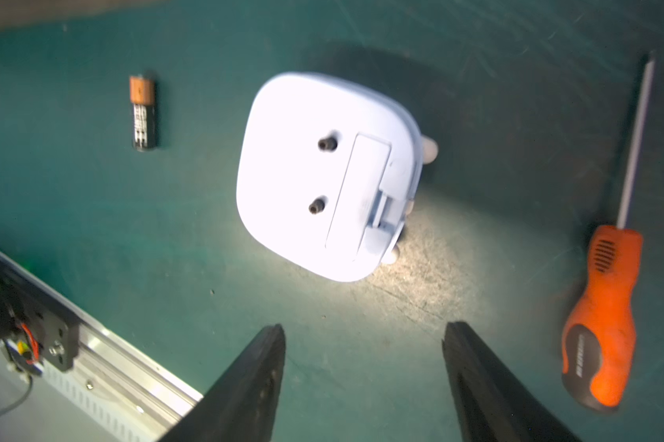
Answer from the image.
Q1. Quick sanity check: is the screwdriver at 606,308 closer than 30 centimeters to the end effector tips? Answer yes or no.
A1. yes

